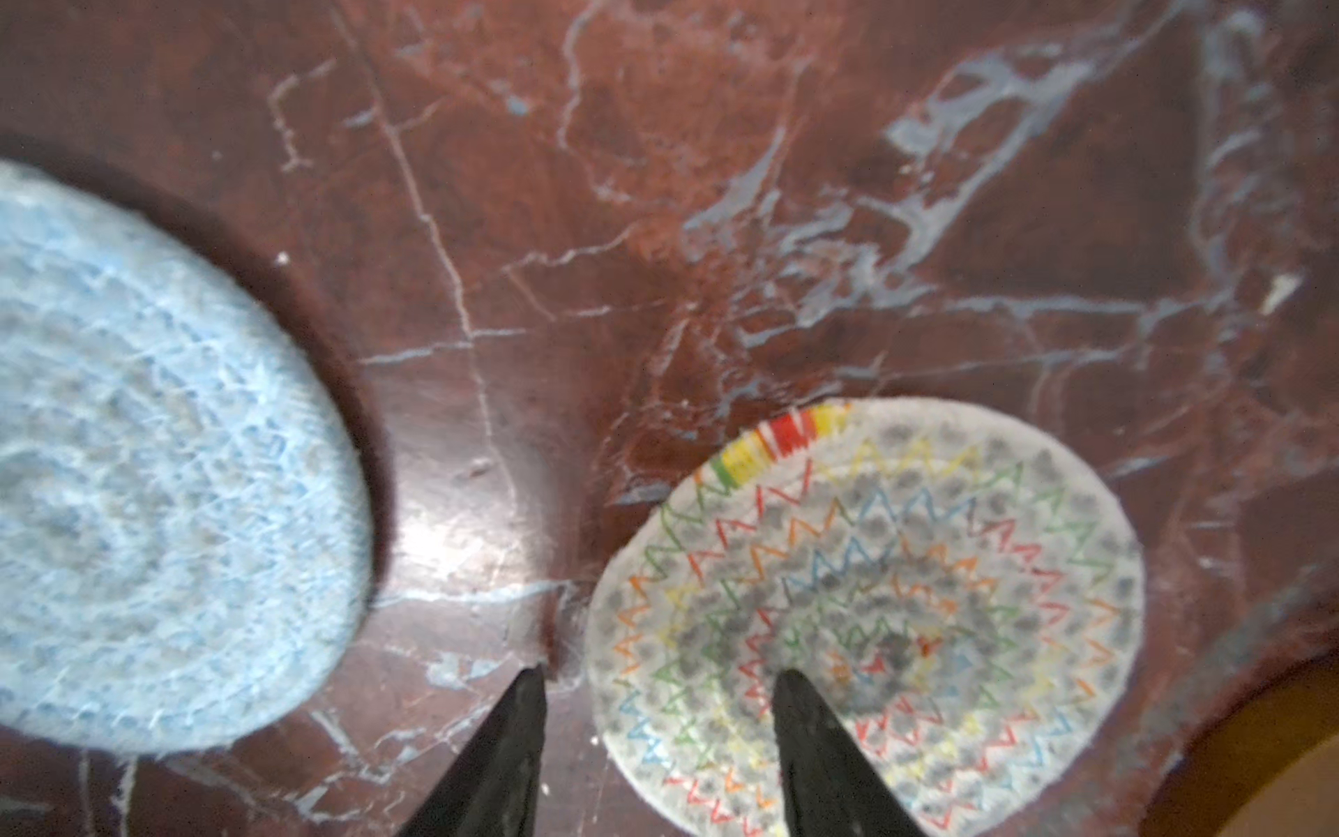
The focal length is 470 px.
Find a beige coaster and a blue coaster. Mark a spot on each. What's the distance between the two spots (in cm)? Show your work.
Beige coaster: pixel (869, 616), depth ≈ 9.1 cm
Blue coaster: pixel (145, 464), depth ≈ 8.0 cm
Gap across the image ≈ 13.1 cm
Depth gap = 9.1 - 8.0 = 1.1 cm
Straight-line distance = sqrt(gap across the image^2 + depth gap^2) = sqrt(13.1^2 + 1.1^2) = 13.1 cm
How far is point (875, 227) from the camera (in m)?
0.076
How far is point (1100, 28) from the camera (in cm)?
6.8
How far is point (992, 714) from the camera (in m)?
0.098
